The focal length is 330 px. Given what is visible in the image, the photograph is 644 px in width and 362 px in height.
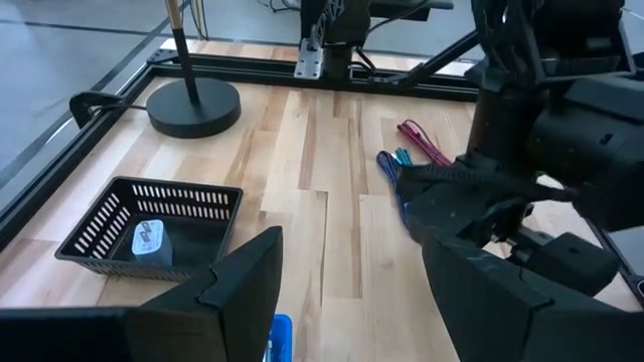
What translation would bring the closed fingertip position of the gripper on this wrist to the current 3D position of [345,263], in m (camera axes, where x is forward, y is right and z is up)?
(0.271, 0.014, -0.074)

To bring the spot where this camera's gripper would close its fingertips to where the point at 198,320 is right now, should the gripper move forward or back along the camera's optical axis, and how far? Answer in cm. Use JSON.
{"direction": "back", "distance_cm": 5.9}

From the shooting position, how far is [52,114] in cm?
191.3

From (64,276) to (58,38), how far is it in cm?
320.3

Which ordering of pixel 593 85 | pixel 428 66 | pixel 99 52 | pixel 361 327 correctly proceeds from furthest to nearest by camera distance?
pixel 99 52, pixel 428 66, pixel 361 327, pixel 593 85

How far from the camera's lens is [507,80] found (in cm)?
21.8

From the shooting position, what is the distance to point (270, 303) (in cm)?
8.9

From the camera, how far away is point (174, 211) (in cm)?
40.5

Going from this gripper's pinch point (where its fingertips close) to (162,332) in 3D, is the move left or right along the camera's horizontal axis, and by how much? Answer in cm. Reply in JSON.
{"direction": "left", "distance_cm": 3.1}

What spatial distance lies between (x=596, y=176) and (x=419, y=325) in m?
0.23

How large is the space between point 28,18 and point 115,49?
3.449ft

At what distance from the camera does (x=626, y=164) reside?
0.526 feet

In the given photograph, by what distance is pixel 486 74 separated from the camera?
237 millimetres

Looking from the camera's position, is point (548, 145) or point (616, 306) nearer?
point (548, 145)

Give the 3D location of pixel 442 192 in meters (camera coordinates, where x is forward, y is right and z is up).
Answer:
(0.262, 0.094, -0.006)

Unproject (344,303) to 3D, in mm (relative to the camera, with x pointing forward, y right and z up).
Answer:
(347, 21, -126)

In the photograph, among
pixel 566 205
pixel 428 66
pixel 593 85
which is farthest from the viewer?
pixel 428 66

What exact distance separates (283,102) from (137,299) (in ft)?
1.36

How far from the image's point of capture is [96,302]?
33.2 cm

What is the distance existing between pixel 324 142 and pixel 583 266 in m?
0.39

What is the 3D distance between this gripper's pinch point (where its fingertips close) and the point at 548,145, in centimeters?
16.0

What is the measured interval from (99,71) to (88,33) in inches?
28.98

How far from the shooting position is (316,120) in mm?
587

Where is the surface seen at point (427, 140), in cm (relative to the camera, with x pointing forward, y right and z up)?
(54.0, 17.0, 7.4)

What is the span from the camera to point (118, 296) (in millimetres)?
337

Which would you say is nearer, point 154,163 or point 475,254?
point 475,254

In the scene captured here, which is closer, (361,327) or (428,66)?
(361,327)
